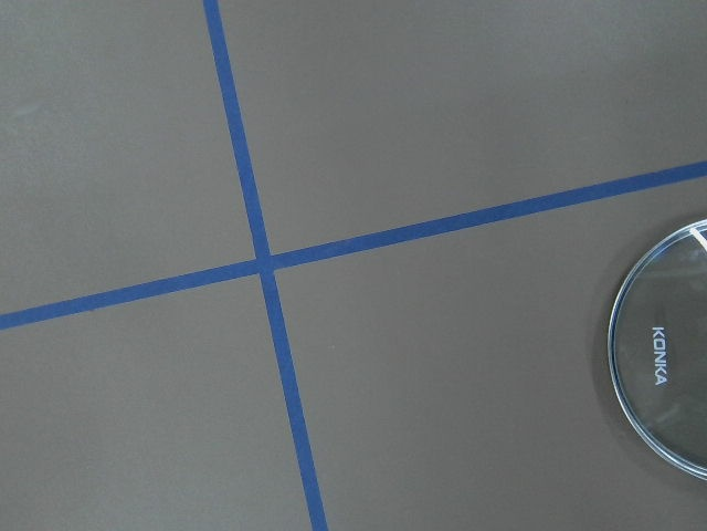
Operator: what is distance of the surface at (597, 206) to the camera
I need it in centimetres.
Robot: That's 34.4 centimetres.
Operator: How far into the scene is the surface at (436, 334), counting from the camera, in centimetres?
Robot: 34.5 centimetres from the camera.
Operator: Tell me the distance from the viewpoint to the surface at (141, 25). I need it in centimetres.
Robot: 35.7 centimetres, roughly.
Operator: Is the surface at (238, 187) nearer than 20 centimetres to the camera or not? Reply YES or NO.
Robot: NO.
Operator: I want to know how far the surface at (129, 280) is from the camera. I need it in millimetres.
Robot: The camera is 352 millimetres from the surface at (129, 280).
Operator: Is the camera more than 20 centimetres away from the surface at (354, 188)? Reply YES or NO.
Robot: YES.
